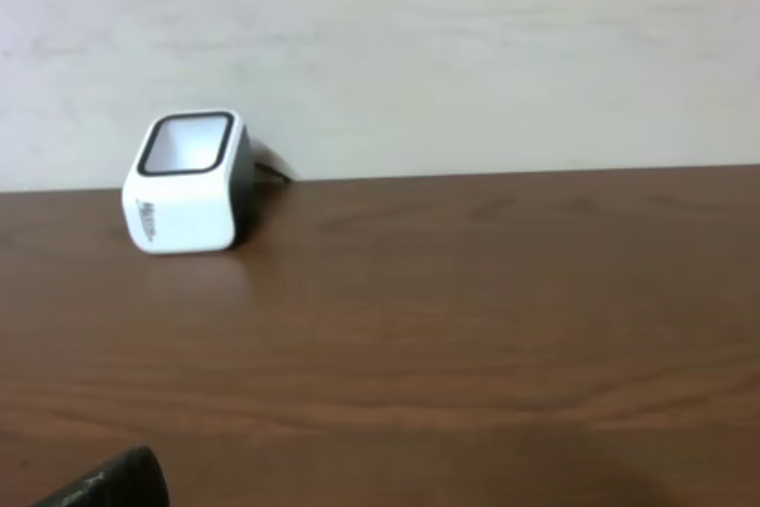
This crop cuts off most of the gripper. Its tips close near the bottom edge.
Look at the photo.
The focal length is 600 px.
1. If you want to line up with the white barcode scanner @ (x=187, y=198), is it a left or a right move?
left
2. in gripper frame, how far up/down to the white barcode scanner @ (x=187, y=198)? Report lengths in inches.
down: 2.8 in
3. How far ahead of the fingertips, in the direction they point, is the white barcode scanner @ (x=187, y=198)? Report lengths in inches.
about 14.9 in
